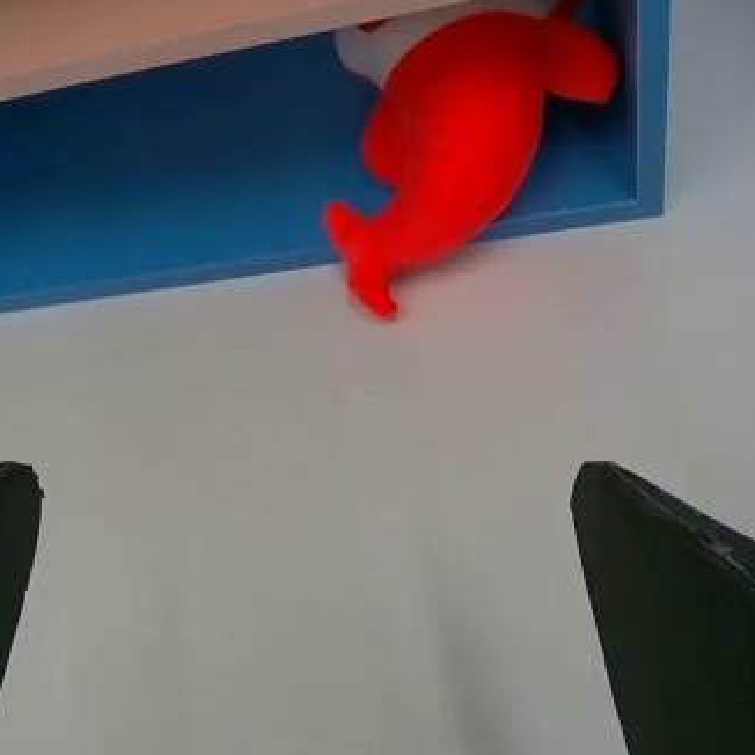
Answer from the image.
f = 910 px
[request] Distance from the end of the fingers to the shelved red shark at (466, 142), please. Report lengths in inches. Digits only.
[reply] 10.5
